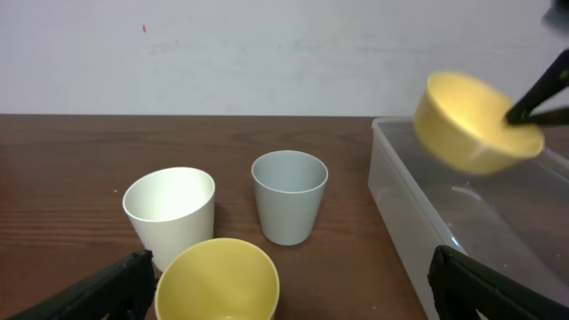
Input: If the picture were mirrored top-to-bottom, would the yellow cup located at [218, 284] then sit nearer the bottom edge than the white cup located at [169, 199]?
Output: no
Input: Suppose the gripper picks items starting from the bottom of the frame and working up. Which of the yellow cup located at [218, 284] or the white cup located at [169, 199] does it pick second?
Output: the white cup
